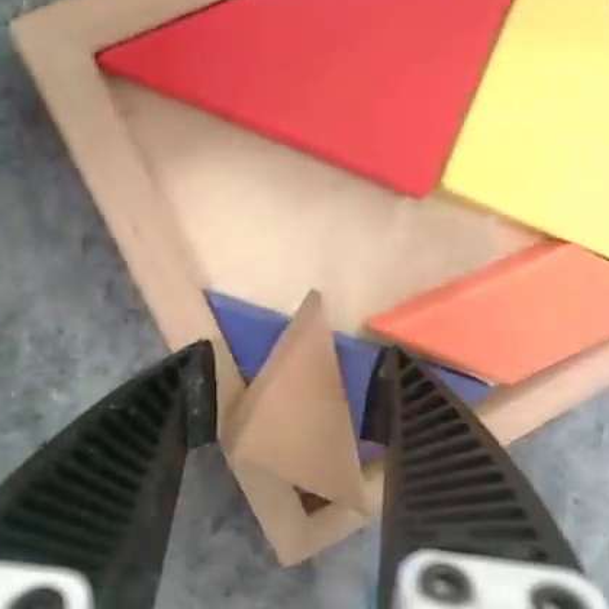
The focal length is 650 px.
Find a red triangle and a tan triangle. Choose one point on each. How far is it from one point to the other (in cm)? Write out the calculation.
Red triangle: at (350, 58), depth: about 12.2 cm
Tan triangle: at (292, 431), depth: about 11.5 cm
Difference in the image plane: about 6.9 cm
Depth difference = 12.2 - 11.5 = 0.7 cm
Straight-line distance = sqrt(difference in the image plane^2 + depth difference^2) = sqrt(6.9^2 + 0.7^2) = 6.9 cm
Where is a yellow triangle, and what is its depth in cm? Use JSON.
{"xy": [553, 151], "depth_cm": 13.8}
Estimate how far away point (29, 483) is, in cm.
8.6
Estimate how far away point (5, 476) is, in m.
0.13
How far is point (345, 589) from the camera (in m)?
0.15
